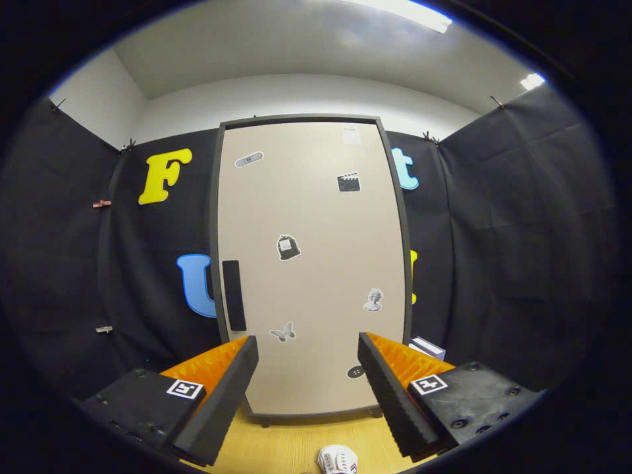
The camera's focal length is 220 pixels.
For pixel (330, 107) versus pixel (415, 324), closer to the camera is pixel (415, 324).
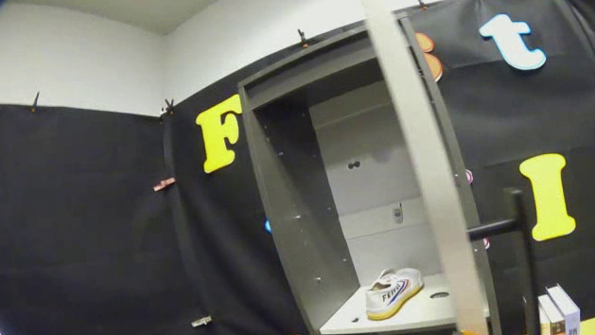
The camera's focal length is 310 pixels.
For pixel (173, 109) versus pixel (164, 227), closer to the camera is pixel (164, 227).
